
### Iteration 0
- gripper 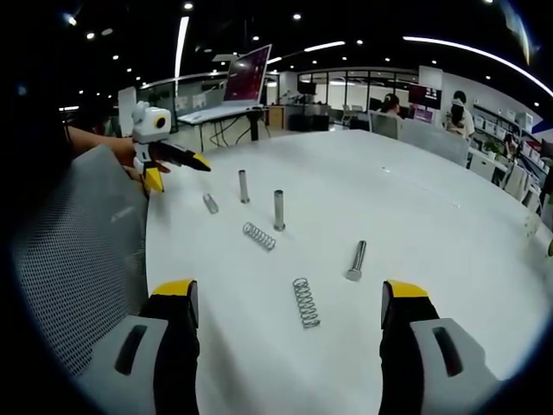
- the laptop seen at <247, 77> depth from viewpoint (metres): 0.6
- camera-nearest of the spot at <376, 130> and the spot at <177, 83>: spot at <376, 130>
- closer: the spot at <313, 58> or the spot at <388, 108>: spot at <388, 108>
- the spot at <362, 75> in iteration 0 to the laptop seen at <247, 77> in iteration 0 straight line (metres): 5.6
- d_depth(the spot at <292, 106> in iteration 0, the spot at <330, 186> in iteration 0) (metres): 4.6

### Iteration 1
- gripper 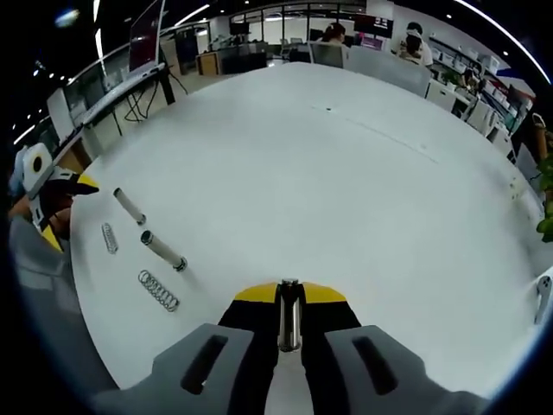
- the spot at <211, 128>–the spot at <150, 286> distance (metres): 0.3
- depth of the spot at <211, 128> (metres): 0.3
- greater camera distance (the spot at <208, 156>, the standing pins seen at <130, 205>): spot at <208, 156>
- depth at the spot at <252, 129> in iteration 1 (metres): 0.3
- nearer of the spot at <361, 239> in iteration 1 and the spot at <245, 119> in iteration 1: spot at <361, 239> in iteration 1

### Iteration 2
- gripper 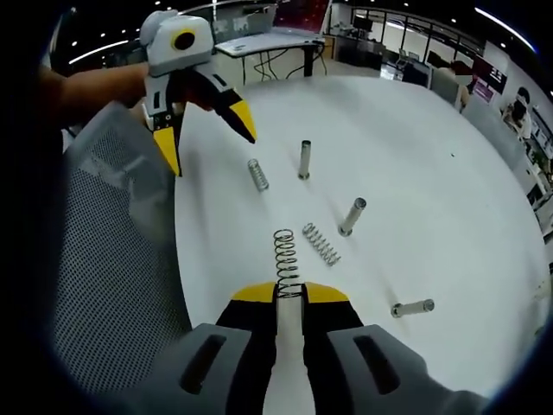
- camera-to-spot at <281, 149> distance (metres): 0.3

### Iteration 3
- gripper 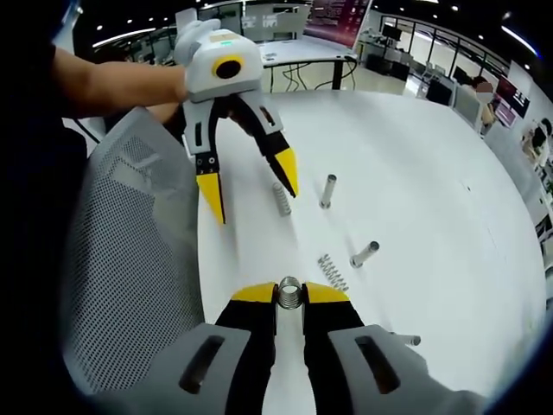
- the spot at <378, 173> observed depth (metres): 0.3
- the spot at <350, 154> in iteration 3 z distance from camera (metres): 0.3

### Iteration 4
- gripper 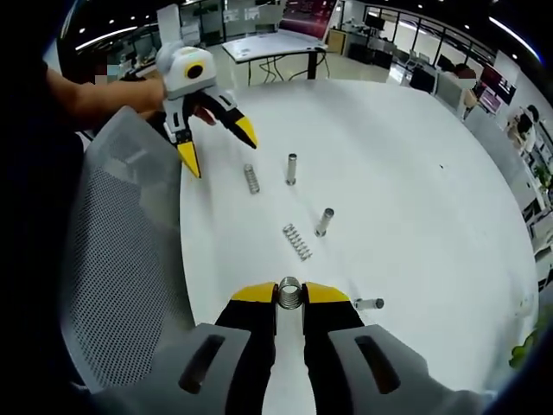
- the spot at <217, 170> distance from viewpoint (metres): 0.3

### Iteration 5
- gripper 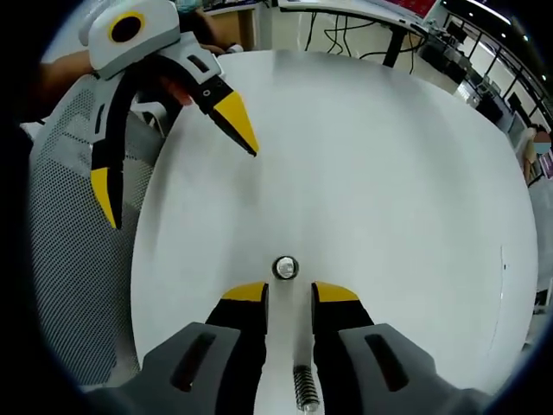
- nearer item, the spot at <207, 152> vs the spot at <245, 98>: spot at <207, 152>
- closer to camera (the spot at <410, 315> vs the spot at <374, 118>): spot at <410, 315>
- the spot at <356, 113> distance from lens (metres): 0.2
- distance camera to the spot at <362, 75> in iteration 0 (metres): 4.2
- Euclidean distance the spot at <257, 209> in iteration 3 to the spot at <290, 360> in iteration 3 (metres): 0.2
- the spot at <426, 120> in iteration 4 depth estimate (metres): 0.5
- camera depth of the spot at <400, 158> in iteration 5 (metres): 0.2
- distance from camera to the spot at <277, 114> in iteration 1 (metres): 0.3
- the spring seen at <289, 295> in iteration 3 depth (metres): 0.1
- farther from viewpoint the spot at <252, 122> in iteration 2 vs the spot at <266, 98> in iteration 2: spot at <266, 98> in iteration 2
